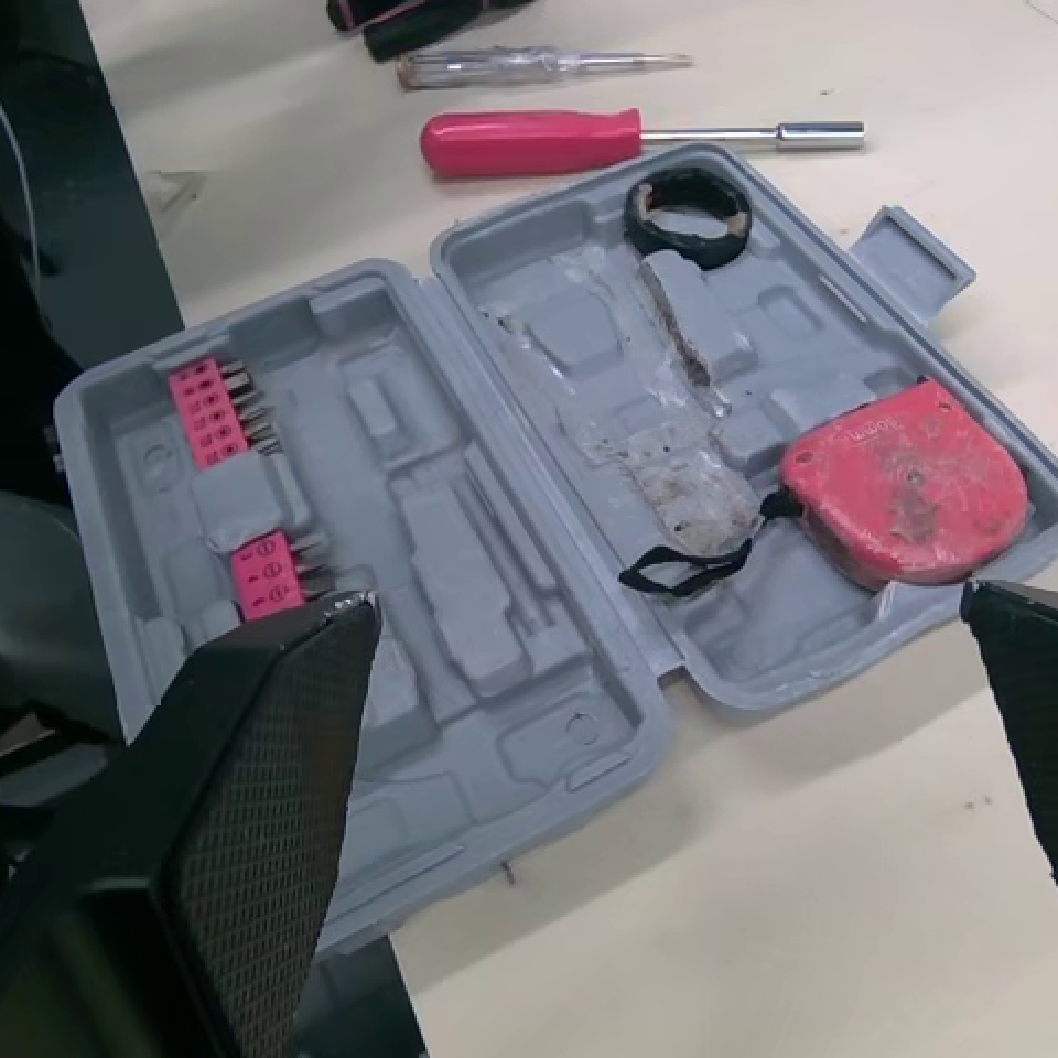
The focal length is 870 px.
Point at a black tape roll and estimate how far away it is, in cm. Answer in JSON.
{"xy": [675, 188], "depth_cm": 32.0}
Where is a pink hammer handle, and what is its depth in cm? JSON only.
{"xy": [512, 142], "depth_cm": 33.9}
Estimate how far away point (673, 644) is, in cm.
21.6
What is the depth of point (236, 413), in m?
0.271
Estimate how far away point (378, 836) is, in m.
0.203
